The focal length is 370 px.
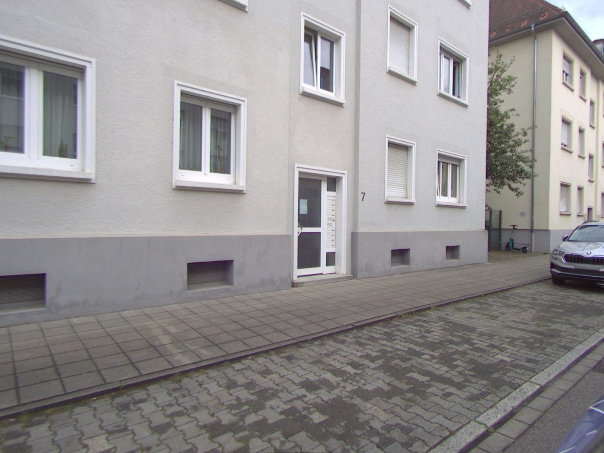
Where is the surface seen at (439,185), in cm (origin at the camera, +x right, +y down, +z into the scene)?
(416, -118, 1133)

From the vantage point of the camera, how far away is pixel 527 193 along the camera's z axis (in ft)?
58.5

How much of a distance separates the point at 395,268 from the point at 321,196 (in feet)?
8.93

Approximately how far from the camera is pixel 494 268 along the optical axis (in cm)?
1123

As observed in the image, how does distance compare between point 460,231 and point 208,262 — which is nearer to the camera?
point 208,262

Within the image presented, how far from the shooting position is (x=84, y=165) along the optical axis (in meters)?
5.10

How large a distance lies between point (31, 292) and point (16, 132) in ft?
6.61

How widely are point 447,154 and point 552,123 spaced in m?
9.32

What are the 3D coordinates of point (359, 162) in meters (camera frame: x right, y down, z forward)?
(1.32, -1.42, 8.59)

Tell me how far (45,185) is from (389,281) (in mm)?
6528

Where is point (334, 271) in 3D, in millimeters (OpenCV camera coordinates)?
(749, 999, 8589)

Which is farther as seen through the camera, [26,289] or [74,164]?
[74,164]

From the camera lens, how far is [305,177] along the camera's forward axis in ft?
26.4

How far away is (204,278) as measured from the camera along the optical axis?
249 inches

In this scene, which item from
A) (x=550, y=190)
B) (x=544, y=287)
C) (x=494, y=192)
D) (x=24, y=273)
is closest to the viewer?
(x=24, y=273)

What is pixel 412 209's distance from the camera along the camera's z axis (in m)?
9.96

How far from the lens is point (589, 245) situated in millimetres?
8832

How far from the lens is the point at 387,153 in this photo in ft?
30.3

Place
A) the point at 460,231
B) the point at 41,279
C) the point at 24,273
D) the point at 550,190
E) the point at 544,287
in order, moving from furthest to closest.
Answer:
the point at 550,190 > the point at 460,231 > the point at 544,287 > the point at 41,279 > the point at 24,273

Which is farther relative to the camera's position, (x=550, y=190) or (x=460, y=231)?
(x=550, y=190)

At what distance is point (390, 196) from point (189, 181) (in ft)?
17.5

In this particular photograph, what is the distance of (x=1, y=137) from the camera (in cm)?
477

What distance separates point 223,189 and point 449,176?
26.1ft
